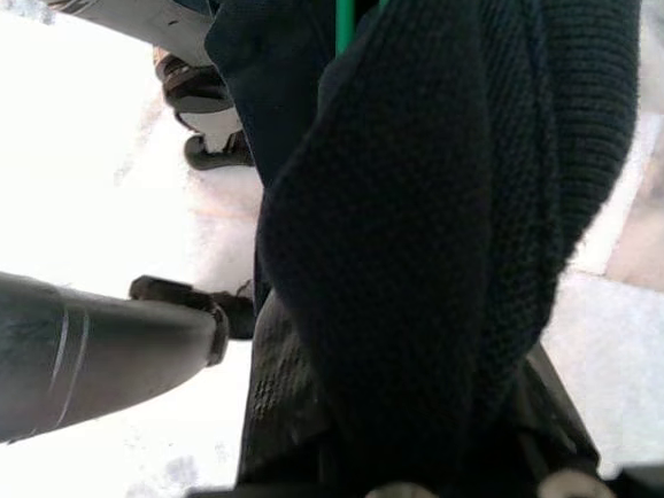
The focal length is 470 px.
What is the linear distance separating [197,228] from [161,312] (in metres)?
0.402

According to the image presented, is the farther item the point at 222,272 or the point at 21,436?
the point at 222,272

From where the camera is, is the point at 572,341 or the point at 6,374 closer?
the point at 6,374

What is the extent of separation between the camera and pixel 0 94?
2.576ft

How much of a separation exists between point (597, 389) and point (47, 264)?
895 millimetres

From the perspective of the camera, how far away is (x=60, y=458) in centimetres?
72.9

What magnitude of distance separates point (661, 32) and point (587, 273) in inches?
17.15

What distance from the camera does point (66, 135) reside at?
768 mm

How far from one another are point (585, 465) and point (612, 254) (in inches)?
30.47

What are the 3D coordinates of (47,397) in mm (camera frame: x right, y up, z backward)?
(-146, -76, -235)

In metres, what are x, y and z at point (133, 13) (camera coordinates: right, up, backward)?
(-0.135, 0.161, -0.307)

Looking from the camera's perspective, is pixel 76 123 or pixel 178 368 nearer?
pixel 178 368

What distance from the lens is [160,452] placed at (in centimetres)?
71.6

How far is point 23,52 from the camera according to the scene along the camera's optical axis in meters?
0.793

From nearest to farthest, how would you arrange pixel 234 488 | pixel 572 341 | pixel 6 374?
pixel 234 488, pixel 6 374, pixel 572 341

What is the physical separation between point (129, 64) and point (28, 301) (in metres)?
0.670

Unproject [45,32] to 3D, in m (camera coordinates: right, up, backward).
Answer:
(-0.507, 0.383, -0.794)

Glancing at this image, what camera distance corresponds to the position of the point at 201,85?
42.3 cm

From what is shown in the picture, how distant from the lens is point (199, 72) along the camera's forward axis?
16.21 inches

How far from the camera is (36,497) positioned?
2.381ft

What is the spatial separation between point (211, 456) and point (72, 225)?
43.3cm

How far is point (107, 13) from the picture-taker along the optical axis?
0.299 meters

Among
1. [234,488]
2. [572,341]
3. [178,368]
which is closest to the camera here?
[234,488]
